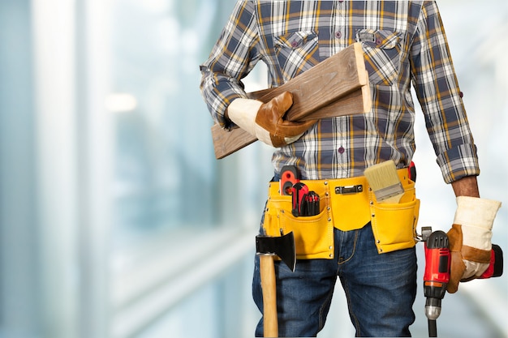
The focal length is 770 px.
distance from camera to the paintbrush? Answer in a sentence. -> It's roughly 6.4 feet from the lens.
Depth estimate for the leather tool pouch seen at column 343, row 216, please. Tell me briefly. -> 6.6 feet.
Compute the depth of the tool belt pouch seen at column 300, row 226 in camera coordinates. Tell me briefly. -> About 6.6 feet.
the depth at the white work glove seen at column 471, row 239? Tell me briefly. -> Around 6.7 feet.
